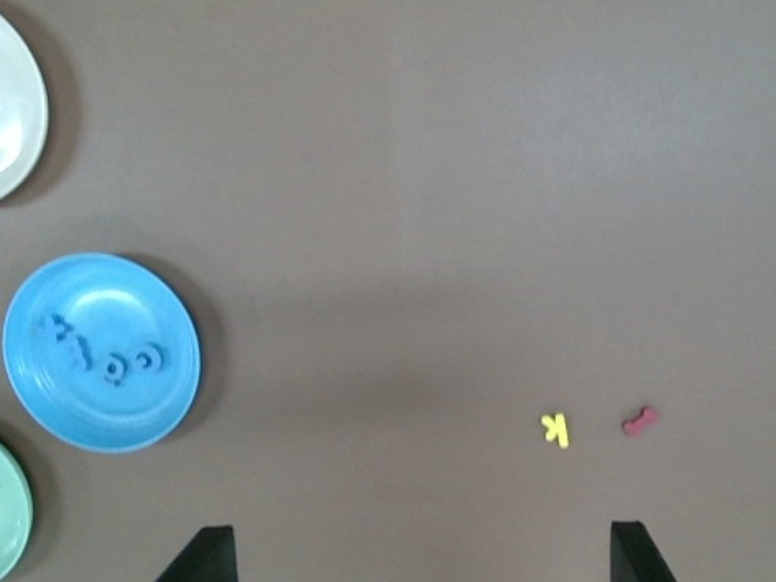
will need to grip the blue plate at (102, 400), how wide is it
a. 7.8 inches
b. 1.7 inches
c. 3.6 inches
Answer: a
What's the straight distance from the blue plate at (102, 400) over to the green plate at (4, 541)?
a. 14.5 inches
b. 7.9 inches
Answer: b
